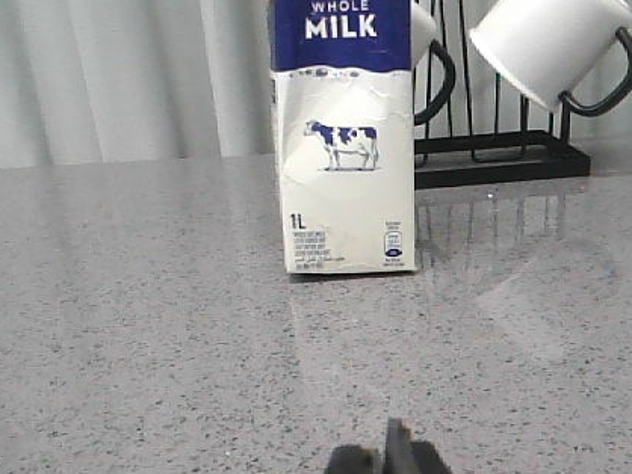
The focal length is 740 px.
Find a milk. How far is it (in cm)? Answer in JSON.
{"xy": [339, 49], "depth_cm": 37.3}
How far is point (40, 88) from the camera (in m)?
0.746
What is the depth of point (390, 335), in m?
0.356
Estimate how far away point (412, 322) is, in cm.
36.9
